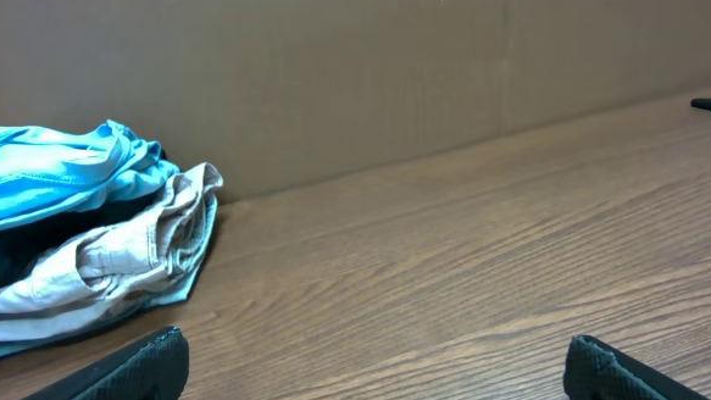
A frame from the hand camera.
are your jaws left of the light blue garment at pixel (59,172)? Return a boolean. Answer: false
Horizontally in the image, which side of the gripper is the fabric at pixel (127,264) on? Answer: left
do the fingertips overshoot the fabric at pixel (127,264) when the gripper goes 14 centimetres forward? Return a boolean. Answer: false
i'm wondering: would 16 centimetres forward leave the fingertips short of the light blue garment at pixel (59,172)? Return a boolean. Answer: true
Up or down: where is the light blue garment at pixel (59,172) in the image relative to the fabric at pixel (127,264)? Answer: up
